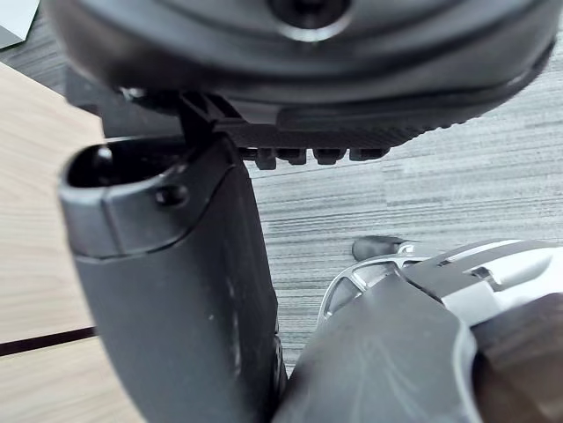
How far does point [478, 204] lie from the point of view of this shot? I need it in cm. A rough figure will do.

48 cm, roughly.

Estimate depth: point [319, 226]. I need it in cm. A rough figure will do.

The camera is 55 cm from point [319, 226].

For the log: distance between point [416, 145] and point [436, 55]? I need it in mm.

It's about 548 mm.

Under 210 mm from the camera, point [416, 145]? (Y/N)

N

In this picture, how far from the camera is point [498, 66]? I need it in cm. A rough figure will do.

Around 5 cm.

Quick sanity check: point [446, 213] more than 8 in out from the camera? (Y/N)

Y

